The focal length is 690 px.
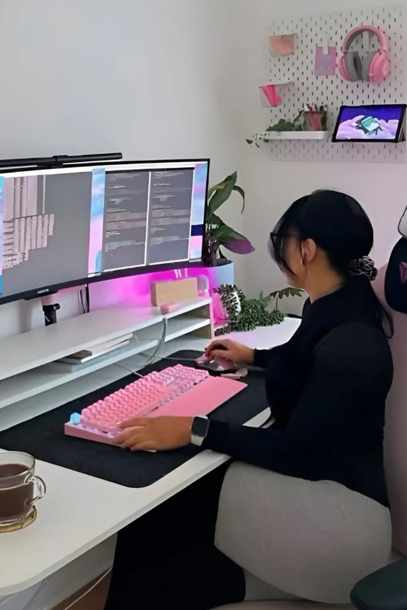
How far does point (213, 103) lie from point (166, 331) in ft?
3.12

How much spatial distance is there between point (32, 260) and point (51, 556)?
0.81 meters

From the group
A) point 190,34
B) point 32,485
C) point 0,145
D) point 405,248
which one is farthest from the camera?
point 190,34

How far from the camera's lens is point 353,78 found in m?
2.26

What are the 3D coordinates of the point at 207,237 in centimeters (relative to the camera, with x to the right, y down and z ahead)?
(1, -21, 218)

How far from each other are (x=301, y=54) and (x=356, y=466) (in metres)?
1.61

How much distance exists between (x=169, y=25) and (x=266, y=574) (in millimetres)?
1664

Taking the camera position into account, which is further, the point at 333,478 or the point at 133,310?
the point at 133,310

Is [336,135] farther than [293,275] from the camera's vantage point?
Yes

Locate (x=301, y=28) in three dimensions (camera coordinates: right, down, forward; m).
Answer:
(0.33, -0.95, 2.38)

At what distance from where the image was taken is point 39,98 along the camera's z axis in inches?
69.3

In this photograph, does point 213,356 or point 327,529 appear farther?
point 213,356

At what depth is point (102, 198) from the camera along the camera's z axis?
1766 millimetres

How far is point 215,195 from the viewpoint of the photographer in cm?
219

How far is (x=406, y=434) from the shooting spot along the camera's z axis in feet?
4.47

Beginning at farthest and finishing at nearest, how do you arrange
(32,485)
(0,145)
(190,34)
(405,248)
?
(190,34), (0,145), (405,248), (32,485)

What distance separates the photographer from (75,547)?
3.38 feet

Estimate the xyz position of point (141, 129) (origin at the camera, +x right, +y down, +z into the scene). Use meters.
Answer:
(-0.19, -0.53, 2.11)

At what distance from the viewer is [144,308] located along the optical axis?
6.33ft

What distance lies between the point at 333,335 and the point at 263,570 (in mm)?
448

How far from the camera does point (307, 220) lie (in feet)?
4.54

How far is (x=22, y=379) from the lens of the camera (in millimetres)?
1569

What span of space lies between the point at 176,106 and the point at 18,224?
34.7 inches
